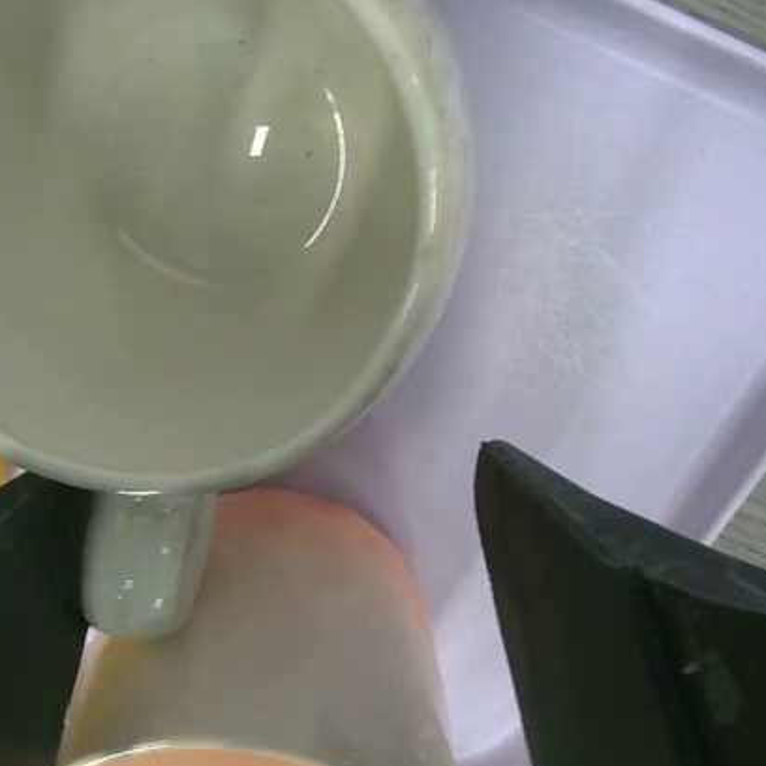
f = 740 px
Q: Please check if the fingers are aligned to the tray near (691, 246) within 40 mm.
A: no
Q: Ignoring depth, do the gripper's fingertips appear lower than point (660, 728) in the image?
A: No.
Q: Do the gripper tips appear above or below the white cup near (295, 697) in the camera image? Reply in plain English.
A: The gripper tips appear above the white cup near (295, 697) in the camera image.
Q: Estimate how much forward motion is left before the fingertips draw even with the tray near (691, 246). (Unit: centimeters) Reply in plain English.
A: The approach depth from the fingertips to the tray near (691, 246) is about 4.8 cm.
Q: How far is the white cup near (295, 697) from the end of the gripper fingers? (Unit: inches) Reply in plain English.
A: Straight-line range from the fingertips to the white cup near (295, 697): 1.8 in.
